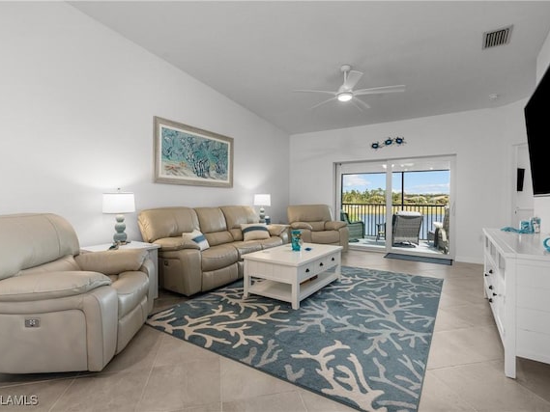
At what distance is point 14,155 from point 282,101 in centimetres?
357

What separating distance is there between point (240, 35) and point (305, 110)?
7.73ft

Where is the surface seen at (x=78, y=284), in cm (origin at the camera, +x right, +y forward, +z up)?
(-112, 159, -45)

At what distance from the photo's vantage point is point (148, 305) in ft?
7.72

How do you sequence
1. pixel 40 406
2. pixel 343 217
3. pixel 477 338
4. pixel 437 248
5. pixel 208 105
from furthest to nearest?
pixel 343 217 → pixel 437 248 → pixel 208 105 → pixel 477 338 → pixel 40 406

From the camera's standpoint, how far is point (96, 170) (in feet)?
9.75

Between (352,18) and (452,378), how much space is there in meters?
2.99

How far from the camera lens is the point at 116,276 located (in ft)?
7.48

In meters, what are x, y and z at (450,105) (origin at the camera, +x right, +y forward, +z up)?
(3.00, 4.59, 1.72)

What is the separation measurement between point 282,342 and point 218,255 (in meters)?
1.43

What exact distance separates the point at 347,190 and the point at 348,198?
18 cm

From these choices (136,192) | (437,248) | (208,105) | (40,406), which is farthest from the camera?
(437,248)

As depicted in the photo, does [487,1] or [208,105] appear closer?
[487,1]

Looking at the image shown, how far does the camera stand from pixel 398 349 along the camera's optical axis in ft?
6.40

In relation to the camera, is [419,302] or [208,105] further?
[208,105]

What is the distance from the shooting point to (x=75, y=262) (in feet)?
7.43

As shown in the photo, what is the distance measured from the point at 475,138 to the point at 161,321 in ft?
18.3

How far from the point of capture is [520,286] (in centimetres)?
159

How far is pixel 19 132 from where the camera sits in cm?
237

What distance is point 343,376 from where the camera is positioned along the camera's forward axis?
1.66 meters

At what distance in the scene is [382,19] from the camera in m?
2.55

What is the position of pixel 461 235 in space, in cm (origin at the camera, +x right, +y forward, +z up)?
(342, 493, -55)

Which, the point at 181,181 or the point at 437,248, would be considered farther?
the point at 437,248
